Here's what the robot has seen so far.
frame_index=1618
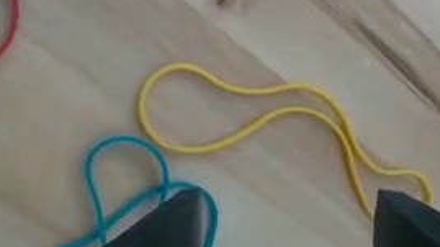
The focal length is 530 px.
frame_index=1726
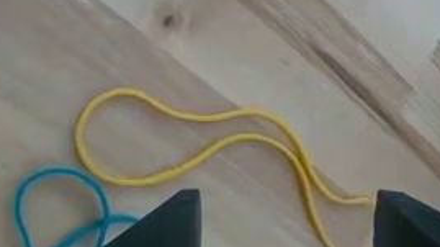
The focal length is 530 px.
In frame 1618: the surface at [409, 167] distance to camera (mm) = 237
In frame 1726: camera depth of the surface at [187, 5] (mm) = 192
